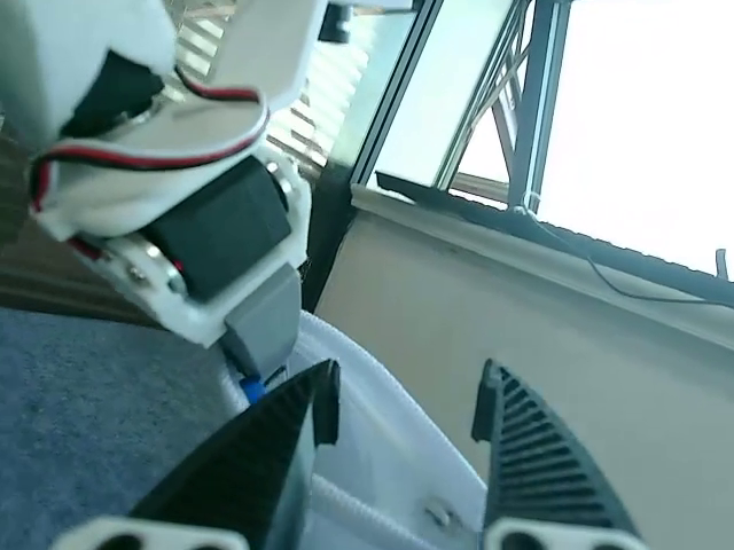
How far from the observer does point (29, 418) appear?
1.224 ft

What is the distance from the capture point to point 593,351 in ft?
1.631

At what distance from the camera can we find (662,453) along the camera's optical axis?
43.9cm

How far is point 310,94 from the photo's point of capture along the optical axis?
724mm

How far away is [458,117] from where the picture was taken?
86.1 cm

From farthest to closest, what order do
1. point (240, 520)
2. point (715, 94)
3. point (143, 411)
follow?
point (715, 94)
point (143, 411)
point (240, 520)

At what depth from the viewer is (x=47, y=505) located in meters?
0.300

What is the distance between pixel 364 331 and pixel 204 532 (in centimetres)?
65.4

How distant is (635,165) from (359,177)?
1.333ft

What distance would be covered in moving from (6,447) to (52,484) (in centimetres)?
4.5

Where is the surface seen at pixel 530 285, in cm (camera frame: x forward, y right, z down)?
(55.8, 16.1, 1.1)

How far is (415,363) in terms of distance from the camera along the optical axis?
2.122ft

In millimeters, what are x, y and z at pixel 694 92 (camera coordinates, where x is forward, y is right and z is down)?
(723, 437, -256)

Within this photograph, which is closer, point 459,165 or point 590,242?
point 590,242

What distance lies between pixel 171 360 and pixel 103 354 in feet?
0.246

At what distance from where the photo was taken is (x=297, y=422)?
10.5 centimetres

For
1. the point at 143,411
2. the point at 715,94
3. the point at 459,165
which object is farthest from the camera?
the point at 459,165

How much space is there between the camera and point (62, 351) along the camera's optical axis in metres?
0.500

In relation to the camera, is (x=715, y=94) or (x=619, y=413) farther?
(x=715, y=94)

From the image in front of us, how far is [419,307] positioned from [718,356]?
33.3cm

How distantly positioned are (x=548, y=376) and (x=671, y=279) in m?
0.151

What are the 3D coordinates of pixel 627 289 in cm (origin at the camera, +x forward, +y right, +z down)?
(46.4, 22.0, 1.2)

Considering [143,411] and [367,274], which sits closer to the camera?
[143,411]
